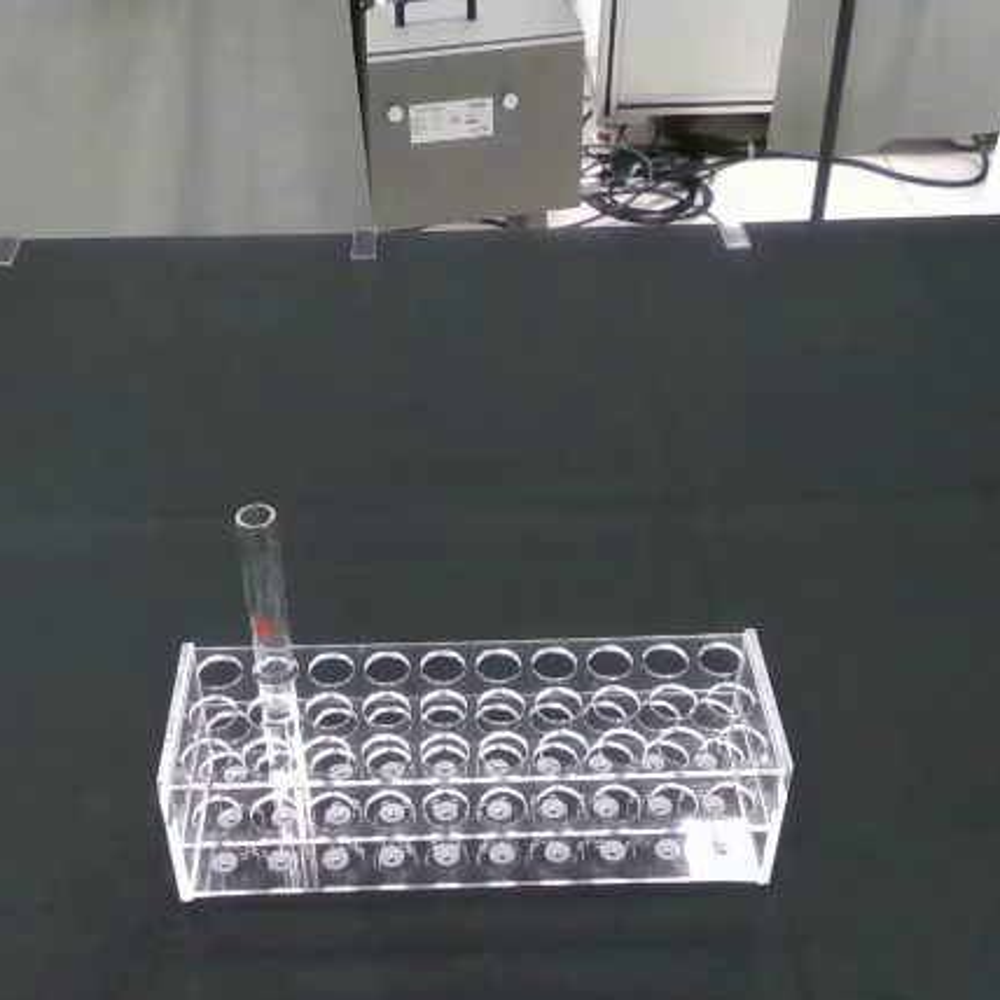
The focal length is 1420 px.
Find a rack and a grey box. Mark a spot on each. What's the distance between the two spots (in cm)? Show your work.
Rack: at (470, 767), depth ≈ 60.4 cm
Grey box: at (475, 113), depth ≈ 193.4 cm
Difference across the image ≈ 69.6 cm
Depth difference = 193.4 - 60.4 = 133.0 cm
Straight-line distance = √(difference across the image² + depth difference²) = √(69.6² + 133.0²) = 150.1 cm
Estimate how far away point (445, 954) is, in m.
0.583
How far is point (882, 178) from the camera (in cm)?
229.6
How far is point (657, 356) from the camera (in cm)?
92.9
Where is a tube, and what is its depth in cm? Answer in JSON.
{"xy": [265, 634], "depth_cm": 58.7}
